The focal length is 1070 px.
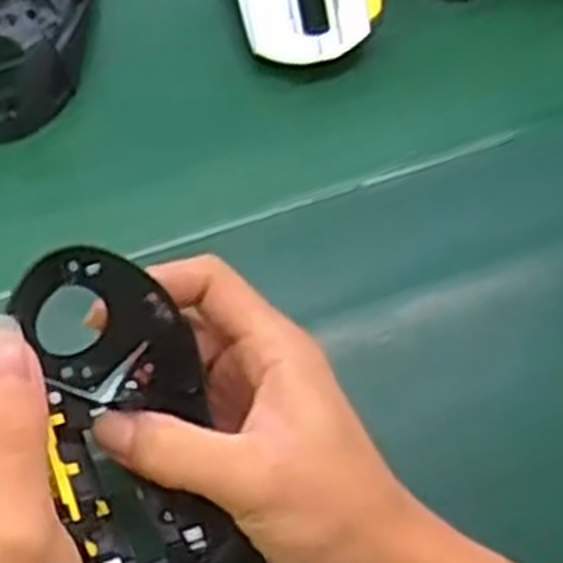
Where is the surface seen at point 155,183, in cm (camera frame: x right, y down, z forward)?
(-6.3, -4.9, 53.6)

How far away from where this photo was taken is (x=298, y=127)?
53.5cm

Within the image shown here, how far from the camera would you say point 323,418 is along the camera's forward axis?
35.7 centimetres

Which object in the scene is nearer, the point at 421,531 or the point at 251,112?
the point at 421,531

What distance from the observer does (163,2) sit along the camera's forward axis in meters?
0.518

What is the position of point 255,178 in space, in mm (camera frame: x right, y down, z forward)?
(-14, -51, 542)

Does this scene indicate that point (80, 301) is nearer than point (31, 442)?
No

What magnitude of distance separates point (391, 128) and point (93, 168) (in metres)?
0.147

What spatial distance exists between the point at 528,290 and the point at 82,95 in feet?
0.748

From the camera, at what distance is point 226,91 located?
52.6 centimetres

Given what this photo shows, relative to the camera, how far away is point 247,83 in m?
0.526

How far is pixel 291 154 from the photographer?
21.21 inches

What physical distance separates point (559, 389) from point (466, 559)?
13.7 centimetres

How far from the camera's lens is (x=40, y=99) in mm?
485

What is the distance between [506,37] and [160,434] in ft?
1.015

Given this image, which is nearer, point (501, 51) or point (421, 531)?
point (421, 531)

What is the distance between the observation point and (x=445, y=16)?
1.794 ft

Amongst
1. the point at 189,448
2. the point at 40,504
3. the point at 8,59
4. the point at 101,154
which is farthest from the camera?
the point at 101,154

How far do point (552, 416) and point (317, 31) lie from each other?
0.203 meters

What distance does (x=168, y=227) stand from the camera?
54.6cm

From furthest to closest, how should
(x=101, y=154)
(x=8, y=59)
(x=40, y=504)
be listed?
(x=101, y=154) > (x=8, y=59) > (x=40, y=504)

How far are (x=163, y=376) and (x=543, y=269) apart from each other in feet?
0.639

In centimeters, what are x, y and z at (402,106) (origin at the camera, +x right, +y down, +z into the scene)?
(5.7, -8.5, 54.2)
